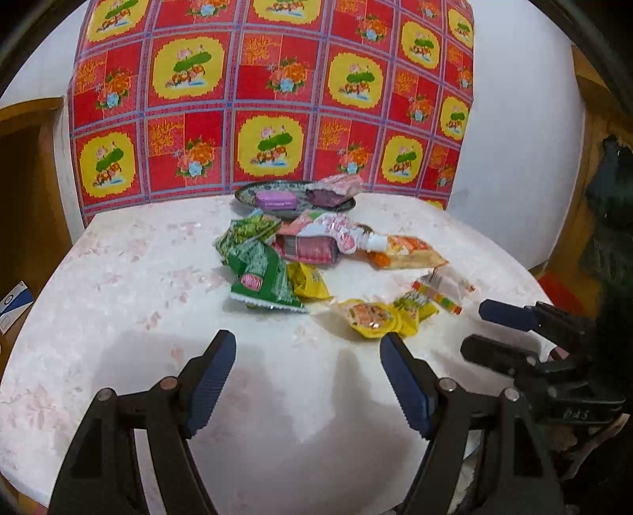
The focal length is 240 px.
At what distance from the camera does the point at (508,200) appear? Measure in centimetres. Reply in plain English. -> From where the picture was taken, the point at (508,200) is about 71.6 cm away.
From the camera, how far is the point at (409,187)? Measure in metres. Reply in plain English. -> The depth of the point at (409,187) is 0.520 m.
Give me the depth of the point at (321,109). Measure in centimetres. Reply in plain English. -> From the viewpoint of this photo, the point at (321,109) is 35.8 cm away.
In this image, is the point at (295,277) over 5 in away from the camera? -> yes
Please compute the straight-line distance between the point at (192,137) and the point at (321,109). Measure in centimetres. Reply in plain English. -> A straight line from the point at (192,137) to the point at (321,109) would be 22.5 cm long.
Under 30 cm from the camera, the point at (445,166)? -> no
